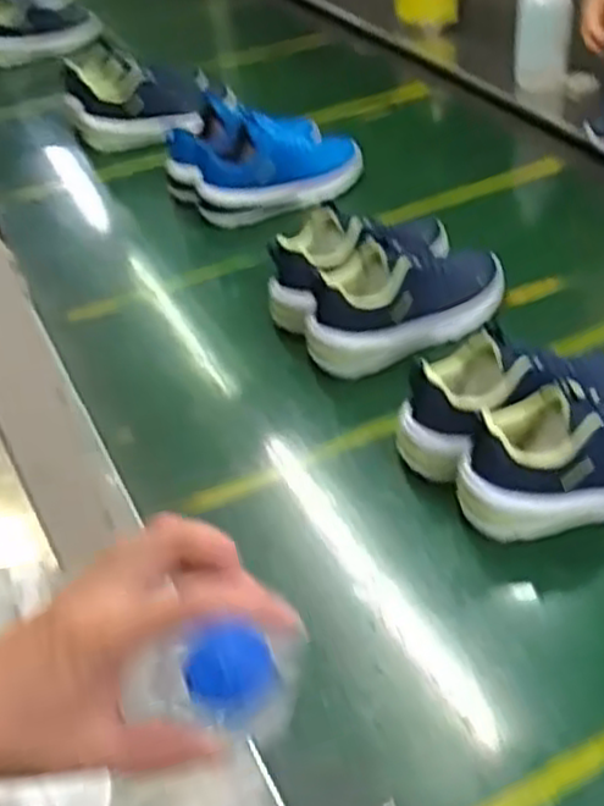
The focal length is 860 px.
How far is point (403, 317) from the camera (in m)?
0.81
